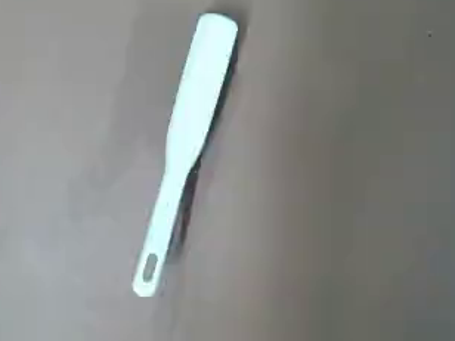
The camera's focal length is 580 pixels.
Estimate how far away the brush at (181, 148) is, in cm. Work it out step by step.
Real size: about 27.6 cm
Edge pixels: (138, 294), (221, 15)
Apparent size = sqrt((221 - 138)^2 + (294 - 15)^2) = 291 px
Distance from the camera = focal length * real size / apparent size = 580 * 27.6 / 291 = 55.0 cm
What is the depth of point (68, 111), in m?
0.600
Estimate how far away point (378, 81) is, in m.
0.585
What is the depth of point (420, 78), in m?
0.583
